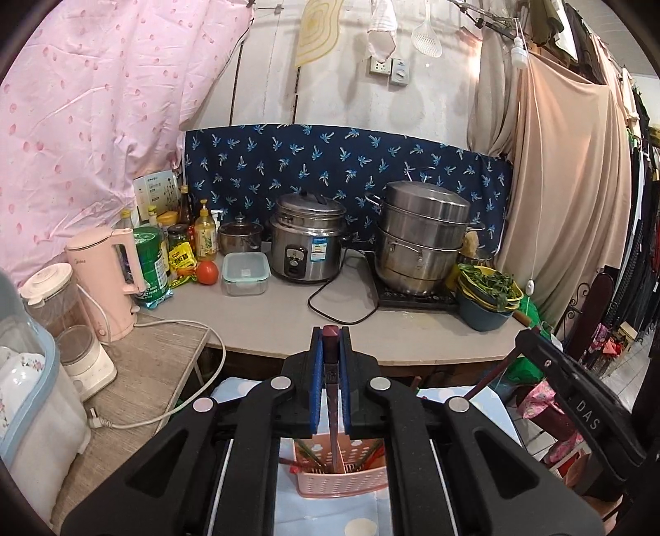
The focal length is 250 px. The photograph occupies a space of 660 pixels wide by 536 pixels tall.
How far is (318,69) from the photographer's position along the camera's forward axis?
2.765 ft

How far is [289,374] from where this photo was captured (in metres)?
0.085

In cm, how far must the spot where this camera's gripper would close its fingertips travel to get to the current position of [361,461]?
31.7

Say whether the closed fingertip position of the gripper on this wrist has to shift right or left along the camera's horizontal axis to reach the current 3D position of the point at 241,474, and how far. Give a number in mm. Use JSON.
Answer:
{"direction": "left", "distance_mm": 20}

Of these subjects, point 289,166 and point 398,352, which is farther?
point 289,166

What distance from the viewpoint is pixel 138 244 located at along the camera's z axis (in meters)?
0.511

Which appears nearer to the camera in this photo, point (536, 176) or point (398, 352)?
point (398, 352)

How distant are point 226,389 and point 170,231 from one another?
58.4 cm

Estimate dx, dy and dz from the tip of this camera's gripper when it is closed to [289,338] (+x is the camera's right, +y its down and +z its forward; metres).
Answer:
(-0.101, 0.140, 0.470)

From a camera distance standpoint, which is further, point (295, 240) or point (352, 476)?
point (295, 240)

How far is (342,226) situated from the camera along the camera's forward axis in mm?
828

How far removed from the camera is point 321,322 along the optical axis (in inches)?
26.55

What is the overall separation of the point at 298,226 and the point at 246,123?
60.0cm

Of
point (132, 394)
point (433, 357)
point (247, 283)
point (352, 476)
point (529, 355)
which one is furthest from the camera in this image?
point (247, 283)

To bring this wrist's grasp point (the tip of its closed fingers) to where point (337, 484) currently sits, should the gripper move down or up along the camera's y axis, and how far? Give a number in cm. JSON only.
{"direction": "down", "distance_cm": 26.8}

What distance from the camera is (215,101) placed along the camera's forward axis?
0.876 meters

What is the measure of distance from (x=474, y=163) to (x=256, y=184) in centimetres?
93.9

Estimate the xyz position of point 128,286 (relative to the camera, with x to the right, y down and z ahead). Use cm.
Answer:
(-47.2, 4.5, 45.4)

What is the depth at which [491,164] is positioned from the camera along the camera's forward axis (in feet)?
2.917

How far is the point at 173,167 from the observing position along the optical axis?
0.892 metres

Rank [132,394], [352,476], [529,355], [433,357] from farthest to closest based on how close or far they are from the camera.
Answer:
[433,357]
[132,394]
[352,476]
[529,355]

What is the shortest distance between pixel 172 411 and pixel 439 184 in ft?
3.756

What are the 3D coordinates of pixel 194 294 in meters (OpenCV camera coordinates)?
(-0.422, 0.083, 0.700)

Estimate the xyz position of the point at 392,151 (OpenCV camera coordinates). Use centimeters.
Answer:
(24.0, -45.3, 90.3)

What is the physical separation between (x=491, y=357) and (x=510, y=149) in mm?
920

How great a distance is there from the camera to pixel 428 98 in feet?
2.947

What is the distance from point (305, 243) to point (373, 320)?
30.4 cm
